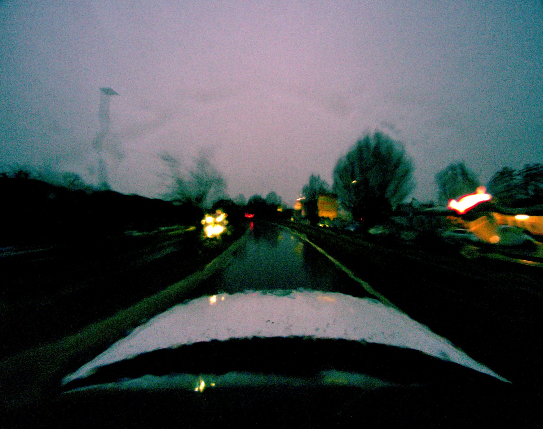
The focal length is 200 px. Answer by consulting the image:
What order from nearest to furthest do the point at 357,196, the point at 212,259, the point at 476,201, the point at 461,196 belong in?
1. the point at 212,259
2. the point at 357,196
3. the point at 476,201
4. the point at 461,196

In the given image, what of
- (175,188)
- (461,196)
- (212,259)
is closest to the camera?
(212,259)

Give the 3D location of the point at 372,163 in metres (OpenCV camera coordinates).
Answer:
(6.20, -3.15, 12.90)

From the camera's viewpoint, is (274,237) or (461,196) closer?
(274,237)

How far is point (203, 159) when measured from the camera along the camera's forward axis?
7.04m

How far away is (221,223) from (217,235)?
2.18ft

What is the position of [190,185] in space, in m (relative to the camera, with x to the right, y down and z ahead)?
(-3.20, -1.06, 7.71)

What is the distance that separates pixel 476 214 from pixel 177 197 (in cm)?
4679

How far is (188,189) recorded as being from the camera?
7.12 m

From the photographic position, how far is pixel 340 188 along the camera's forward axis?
1319 cm

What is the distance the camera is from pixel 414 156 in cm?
1188

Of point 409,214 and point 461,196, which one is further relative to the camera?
point 409,214

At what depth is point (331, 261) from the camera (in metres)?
6.75

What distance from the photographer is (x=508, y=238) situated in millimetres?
20520

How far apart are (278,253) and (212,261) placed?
2.50m

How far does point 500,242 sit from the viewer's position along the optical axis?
68.5 feet

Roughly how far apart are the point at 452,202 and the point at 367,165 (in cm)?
3647

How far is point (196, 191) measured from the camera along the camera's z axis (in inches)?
292

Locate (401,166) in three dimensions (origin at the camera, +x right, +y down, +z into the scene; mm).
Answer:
(8208, -3039, 13236)

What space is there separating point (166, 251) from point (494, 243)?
98.7ft

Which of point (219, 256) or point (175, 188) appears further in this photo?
point (175, 188)

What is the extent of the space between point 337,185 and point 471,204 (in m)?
36.1

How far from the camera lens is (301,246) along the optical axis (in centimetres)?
2228
